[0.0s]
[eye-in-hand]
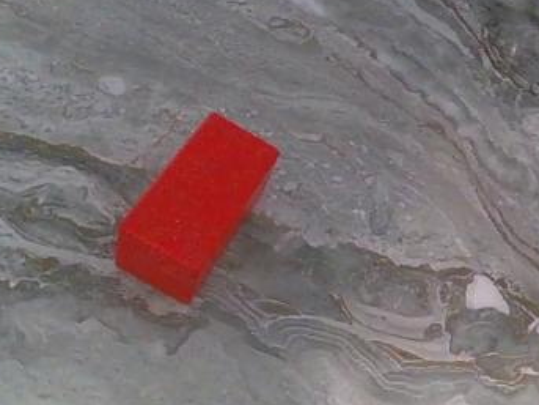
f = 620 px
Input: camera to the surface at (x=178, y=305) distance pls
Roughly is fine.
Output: 224 mm.
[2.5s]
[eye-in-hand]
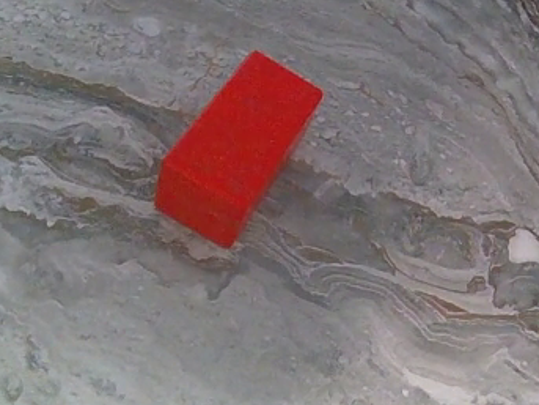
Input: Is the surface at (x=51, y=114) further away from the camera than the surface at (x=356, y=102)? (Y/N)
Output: N.
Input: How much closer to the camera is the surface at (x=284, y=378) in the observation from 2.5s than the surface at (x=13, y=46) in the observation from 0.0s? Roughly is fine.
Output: 69 mm.
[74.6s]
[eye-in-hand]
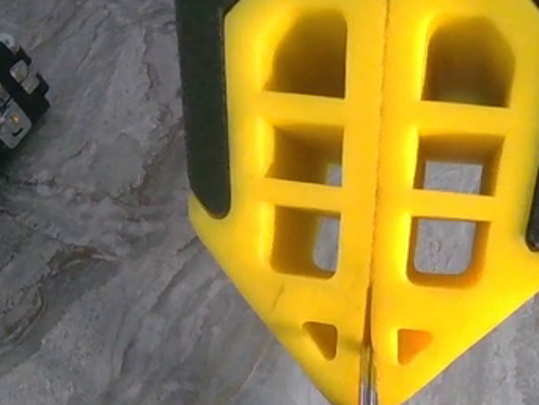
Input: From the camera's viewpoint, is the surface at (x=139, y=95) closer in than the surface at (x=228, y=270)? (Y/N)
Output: N.
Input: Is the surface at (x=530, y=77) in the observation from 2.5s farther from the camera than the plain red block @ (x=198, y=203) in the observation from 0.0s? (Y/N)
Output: Y.
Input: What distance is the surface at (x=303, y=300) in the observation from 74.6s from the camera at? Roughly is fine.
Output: 83 mm.
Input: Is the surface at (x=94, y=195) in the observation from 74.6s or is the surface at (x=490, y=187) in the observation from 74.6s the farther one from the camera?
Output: The surface at (x=94, y=195) in the observation from 74.6s.
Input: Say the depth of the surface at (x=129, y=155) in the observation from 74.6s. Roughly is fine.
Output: 450 mm.
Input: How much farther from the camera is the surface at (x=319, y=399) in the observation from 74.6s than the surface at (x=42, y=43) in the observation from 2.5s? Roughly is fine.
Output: 42 mm.
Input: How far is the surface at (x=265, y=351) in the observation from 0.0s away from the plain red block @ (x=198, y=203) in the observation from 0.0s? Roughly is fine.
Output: 58 mm.
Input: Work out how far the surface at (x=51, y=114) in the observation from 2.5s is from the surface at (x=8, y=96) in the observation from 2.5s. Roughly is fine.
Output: 14 mm.
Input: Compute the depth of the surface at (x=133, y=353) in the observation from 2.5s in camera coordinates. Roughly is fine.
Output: 191 mm.
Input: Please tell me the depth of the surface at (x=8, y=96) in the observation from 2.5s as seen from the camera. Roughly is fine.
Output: 228 mm.
